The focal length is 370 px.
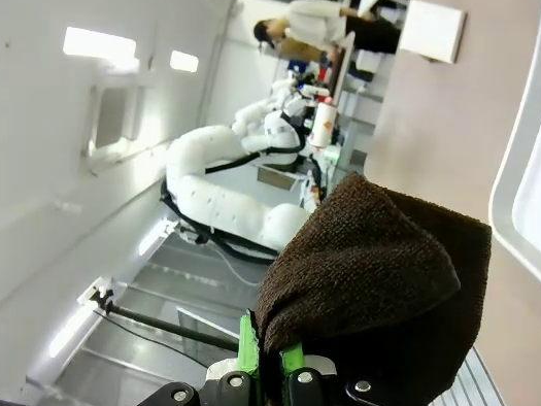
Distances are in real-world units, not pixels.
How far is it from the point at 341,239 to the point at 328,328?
0.104ft

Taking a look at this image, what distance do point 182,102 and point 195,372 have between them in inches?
126.36

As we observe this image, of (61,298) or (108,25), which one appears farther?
(61,298)

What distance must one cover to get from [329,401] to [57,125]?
267.4 centimetres

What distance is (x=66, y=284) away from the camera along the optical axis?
2.859 m

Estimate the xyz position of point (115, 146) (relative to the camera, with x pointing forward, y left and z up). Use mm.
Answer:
(3216, 1401, 525)

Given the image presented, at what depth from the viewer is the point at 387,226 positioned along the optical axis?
12.9 cm

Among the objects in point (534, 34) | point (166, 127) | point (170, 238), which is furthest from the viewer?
point (170, 238)

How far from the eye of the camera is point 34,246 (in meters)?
2.306

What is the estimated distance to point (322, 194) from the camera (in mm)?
2505

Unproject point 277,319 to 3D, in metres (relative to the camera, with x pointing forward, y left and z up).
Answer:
(0.119, -0.003, -0.038)

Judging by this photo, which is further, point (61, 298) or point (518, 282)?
point (61, 298)

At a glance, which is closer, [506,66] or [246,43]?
[506,66]

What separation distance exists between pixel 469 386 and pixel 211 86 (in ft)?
18.139

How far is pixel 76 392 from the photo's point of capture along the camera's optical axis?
8.590 feet

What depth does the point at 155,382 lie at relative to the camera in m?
3.045

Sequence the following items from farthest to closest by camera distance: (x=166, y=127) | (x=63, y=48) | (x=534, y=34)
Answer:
1. (x=166, y=127)
2. (x=63, y=48)
3. (x=534, y=34)

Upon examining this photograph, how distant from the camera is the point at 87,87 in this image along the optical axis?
247.1cm

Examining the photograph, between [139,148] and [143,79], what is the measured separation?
757mm

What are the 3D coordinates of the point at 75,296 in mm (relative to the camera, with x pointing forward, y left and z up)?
(3070, 1789, -841)

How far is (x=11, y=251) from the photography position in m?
2.046

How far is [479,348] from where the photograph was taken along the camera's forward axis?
34.8 cm

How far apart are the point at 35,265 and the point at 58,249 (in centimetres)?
31.0
